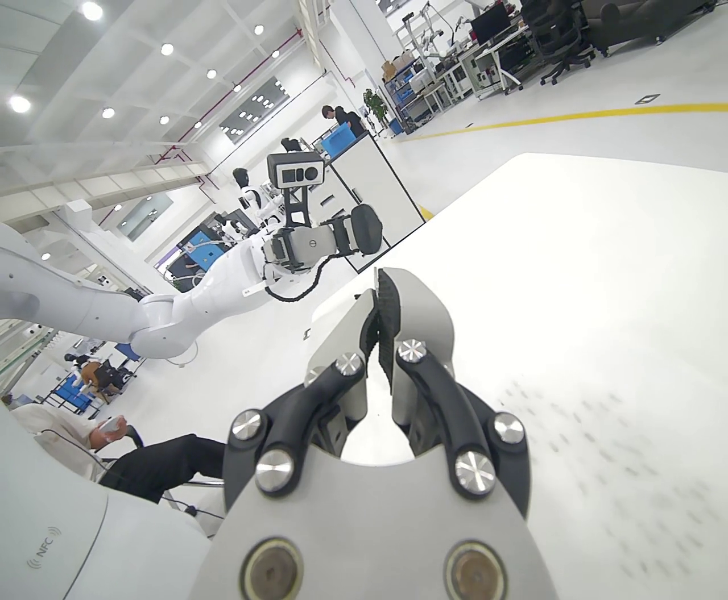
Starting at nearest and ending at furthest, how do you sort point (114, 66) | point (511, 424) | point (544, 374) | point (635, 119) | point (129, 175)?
point (511, 424)
point (544, 374)
point (635, 119)
point (114, 66)
point (129, 175)

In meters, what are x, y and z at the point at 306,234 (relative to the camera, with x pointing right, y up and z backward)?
(-0.084, 0.073, -0.383)

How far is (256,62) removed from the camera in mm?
5635

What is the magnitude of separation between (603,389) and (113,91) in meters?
6.550

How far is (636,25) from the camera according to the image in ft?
7.345

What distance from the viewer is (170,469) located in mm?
1013

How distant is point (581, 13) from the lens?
2.745 meters

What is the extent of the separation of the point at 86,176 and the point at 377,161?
6145 millimetres

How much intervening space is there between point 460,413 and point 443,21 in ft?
24.116

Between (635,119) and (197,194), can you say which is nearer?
(635,119)

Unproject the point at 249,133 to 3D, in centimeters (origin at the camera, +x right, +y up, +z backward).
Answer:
(-269.3, 353.4, -612.1)

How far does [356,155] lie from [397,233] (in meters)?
0.704

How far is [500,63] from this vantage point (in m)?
3.950

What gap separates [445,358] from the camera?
0.338ft

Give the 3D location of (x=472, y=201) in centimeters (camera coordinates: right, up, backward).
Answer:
(22.6, 17.9, -57.7)

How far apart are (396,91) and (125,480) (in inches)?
270.67

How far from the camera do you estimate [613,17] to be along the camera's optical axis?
238.8 cm

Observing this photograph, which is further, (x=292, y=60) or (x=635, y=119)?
(x=292, y=60)

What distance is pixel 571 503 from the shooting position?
0.169 m

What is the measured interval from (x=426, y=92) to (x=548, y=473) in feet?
22.358

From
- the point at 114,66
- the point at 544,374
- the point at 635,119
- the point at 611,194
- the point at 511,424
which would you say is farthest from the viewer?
the point at 114,66

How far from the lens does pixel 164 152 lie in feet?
19.398

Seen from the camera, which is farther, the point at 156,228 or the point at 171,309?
the point at 156,228
